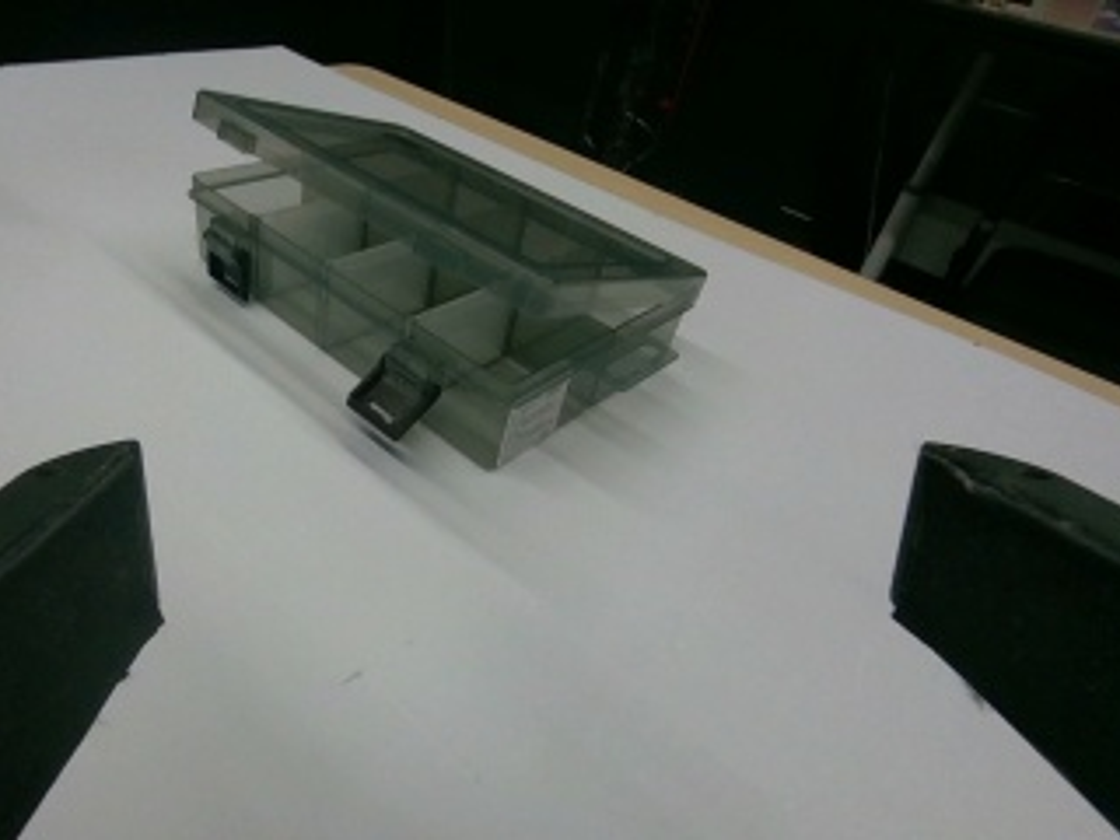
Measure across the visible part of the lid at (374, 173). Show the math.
Actual span ~ 21.5 cm
Endpoints: (207, 92), (647, 306)
Apparent span = sqrt((647 - 207)**2 + (306 - 92)**2) = 489 px
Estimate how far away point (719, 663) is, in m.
0.231
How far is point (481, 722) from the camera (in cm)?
20.4
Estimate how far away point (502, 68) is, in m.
1.654
